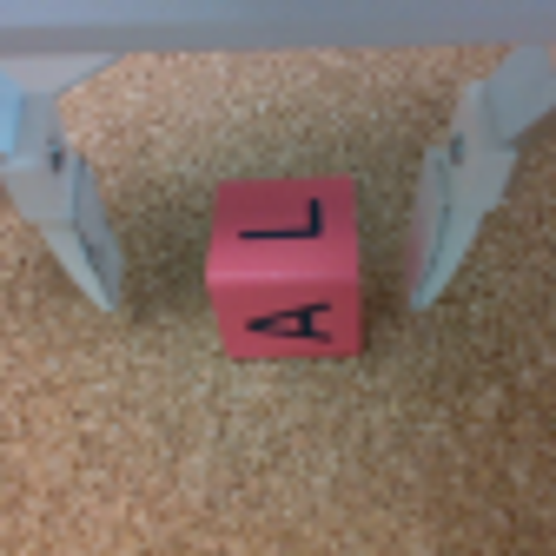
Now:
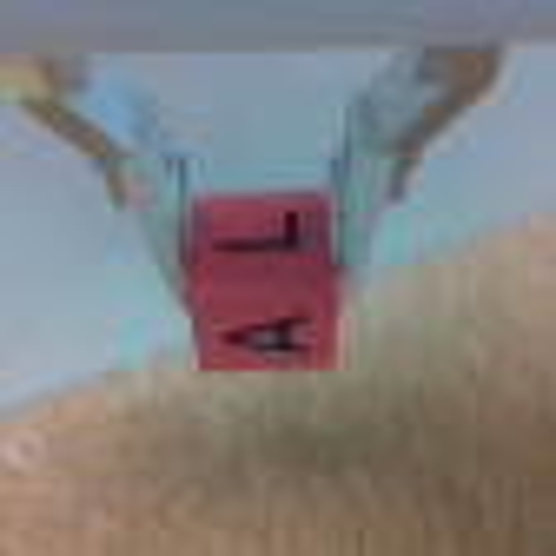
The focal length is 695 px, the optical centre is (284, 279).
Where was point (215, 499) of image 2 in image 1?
[67, 277]
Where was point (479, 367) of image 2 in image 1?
[331, 69]
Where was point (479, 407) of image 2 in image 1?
[339, 107]
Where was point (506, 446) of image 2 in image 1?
[375, 137]
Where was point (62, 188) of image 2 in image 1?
out of view
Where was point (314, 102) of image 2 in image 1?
out of view
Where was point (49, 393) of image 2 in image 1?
out of view
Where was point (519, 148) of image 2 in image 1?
out of view
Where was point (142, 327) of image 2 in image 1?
out of view
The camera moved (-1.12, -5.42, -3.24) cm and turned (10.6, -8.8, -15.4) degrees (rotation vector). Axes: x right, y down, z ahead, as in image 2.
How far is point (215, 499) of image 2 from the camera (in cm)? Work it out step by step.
Match in image 1: (67, 277)
Lens distortion: small
With the camera's turn undone = (67, 277) rotated by (-10.6, 8.8, 15.4) degrees = (168, 361)
Shift in y = 361 − 499 = -138 px
Pixels from centre = 361 − 279 = 82 px
Depth = (focal length × move down − pixels from centre × move ahead) ÷ shift = (695 × (-5.42) − 82 × (-3.24)) ÷ (-138) = (-3766.9 − (-265.68)) ÷ (-138) = -3501.22 ÷ (-138) = 25.4 cm
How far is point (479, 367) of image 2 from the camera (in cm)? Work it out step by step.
Match in image 1: (331, 69)
Lens distortion: small
With the camera's turn undone = (331, 69) rotated by (-10.6, 8.8, 15.4) degrees = (473, 232)
Shift in y = 232 − 367 = -135 px
Pixels from centre = 232 − 279 = -47 px
Depth = (focal length × move down − pixels from centre × move ahead) ÷ shift = (695 × (-5.42) − (-47) × (-3.24)) ÷ (-135) = (-3766.9 − 152.28) ÷ (-135) = -3919.18 ÷ (-135) = 29.0 cm
